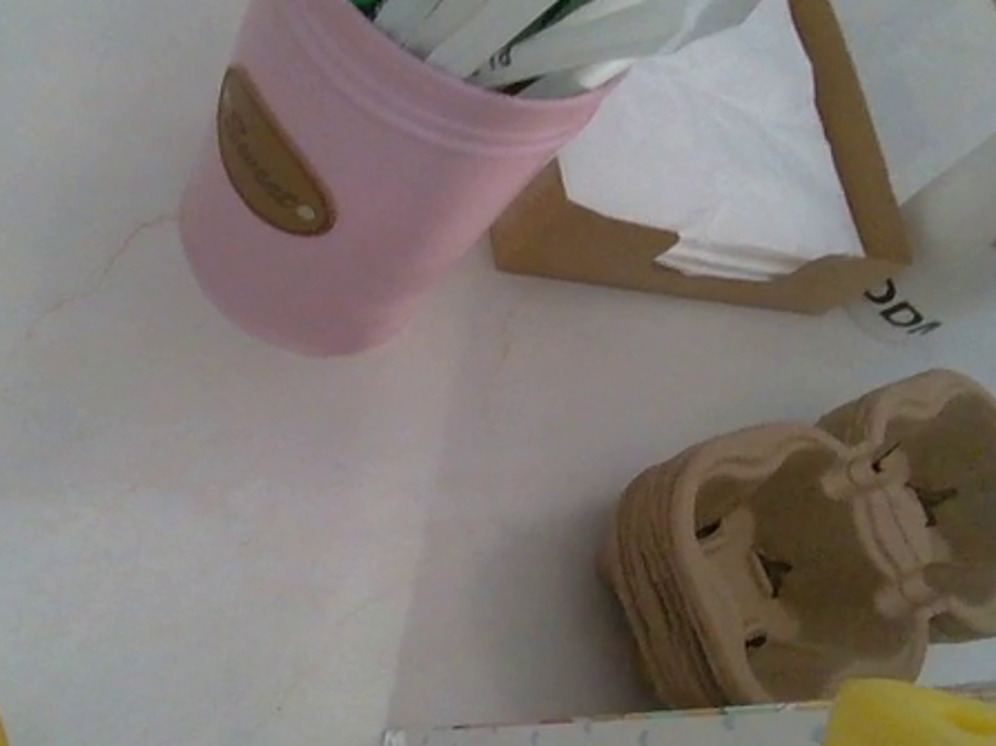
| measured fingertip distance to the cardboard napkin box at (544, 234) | 30.3 centimeters |
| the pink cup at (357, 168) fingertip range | 18.0 centimeters |
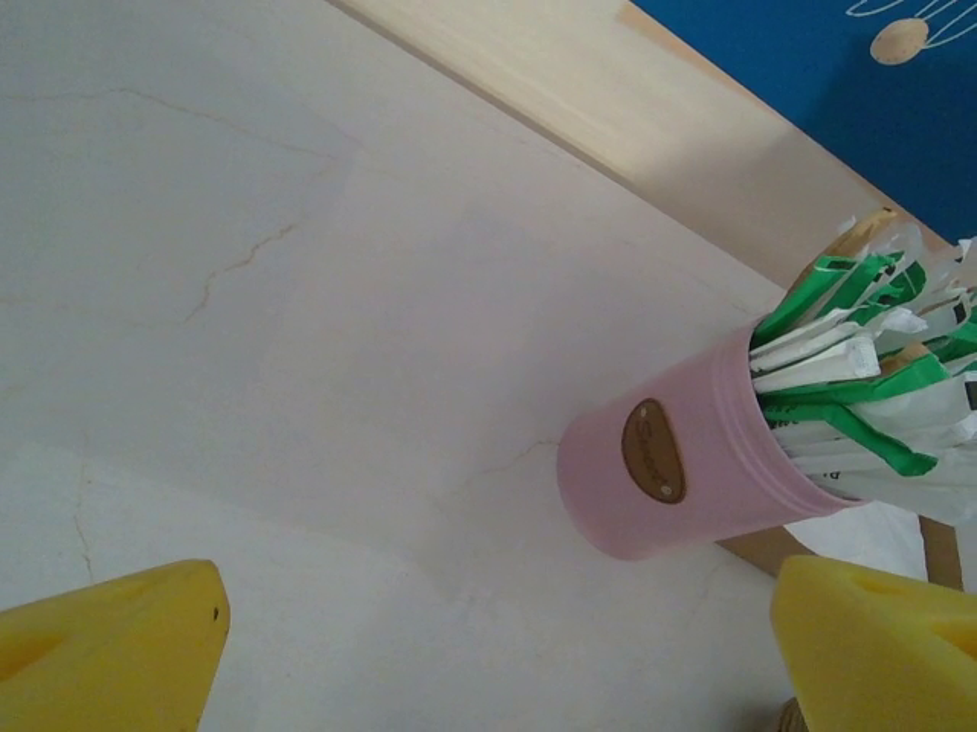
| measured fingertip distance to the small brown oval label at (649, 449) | 24.6 centimeters |
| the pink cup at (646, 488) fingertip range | 25.1 centimeters |
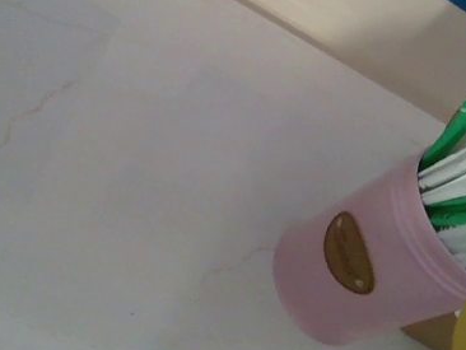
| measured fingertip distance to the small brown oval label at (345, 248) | 27.5 centimeters |
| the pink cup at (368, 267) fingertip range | 26.6 centimeters |
